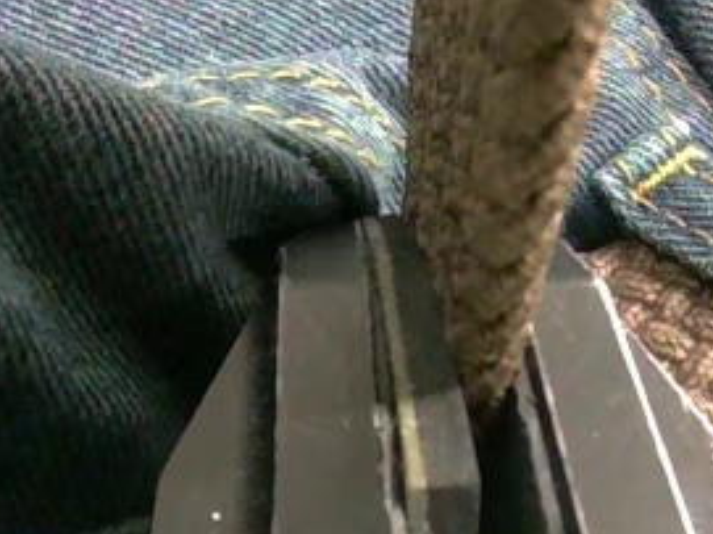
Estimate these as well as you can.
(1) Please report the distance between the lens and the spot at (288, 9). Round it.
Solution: 11 cm
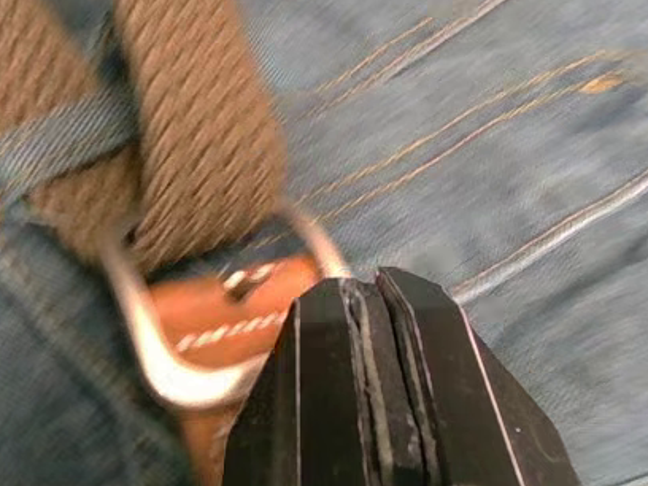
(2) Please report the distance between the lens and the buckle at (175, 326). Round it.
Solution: 11 cm
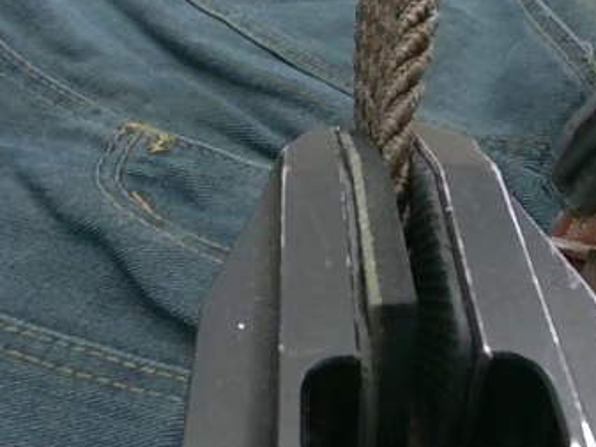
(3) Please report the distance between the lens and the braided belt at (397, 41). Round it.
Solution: 8 cm
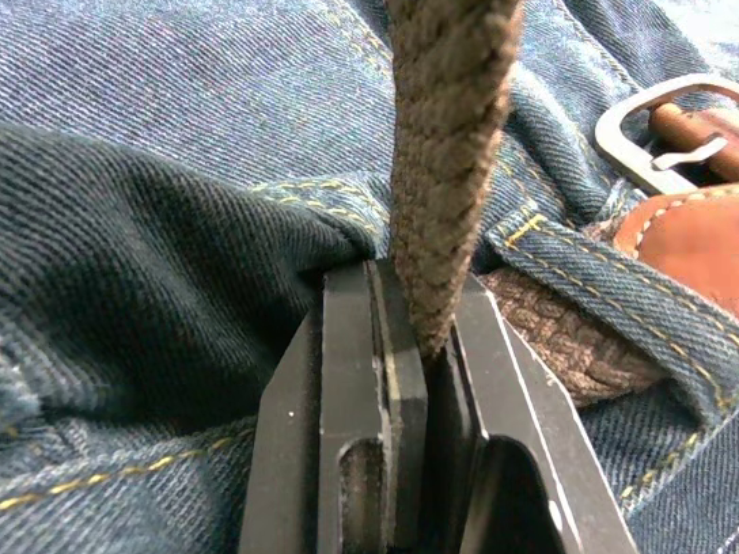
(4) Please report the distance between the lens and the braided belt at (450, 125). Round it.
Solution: 5 cm
